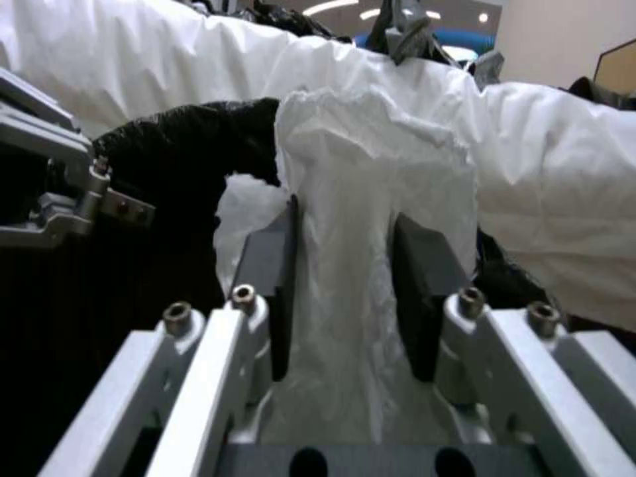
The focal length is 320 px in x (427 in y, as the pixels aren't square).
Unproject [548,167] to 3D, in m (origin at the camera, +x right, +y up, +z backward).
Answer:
(0.301, 0.073, -0.407)

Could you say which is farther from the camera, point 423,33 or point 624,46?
point 624,46

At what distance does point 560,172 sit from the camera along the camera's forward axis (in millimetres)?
404

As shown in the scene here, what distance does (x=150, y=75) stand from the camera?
46.9cm

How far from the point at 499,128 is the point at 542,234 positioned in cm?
12.0

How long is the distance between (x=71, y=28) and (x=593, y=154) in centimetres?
73.0

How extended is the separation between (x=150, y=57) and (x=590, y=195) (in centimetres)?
61.3

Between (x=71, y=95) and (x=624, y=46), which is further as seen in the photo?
(x=624, y=46)

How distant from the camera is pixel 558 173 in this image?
404mm

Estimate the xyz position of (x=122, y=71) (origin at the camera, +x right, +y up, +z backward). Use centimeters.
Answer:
(-28.0, 18.9, -46.8)

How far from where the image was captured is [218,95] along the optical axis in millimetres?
470

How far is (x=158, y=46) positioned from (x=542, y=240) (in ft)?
1.887

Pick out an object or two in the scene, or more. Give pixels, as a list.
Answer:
- white tissue [370, 218]

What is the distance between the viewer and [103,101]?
1.554 feet

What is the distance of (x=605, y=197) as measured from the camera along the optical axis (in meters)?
0.394

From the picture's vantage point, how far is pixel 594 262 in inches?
16.42

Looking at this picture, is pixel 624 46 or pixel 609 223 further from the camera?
pixel 624 46

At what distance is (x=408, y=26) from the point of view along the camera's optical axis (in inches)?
16.66
